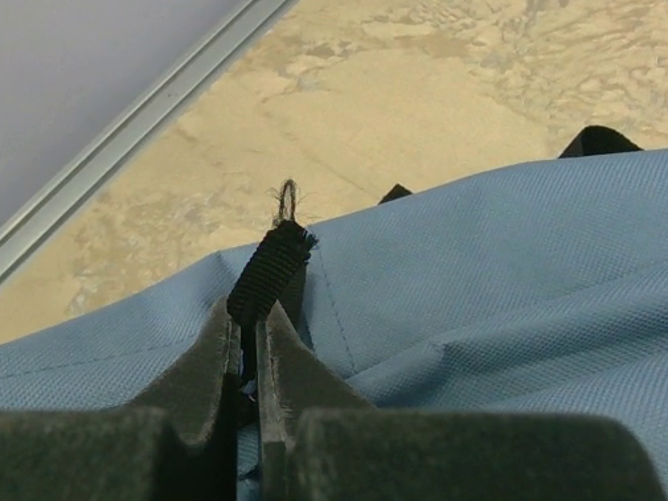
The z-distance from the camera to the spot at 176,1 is 42.9 cm.
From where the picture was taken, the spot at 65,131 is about 40.3 cm away.
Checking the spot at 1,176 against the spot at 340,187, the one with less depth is the spot at 340,187.
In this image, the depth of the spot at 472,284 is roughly 17.8 cm.
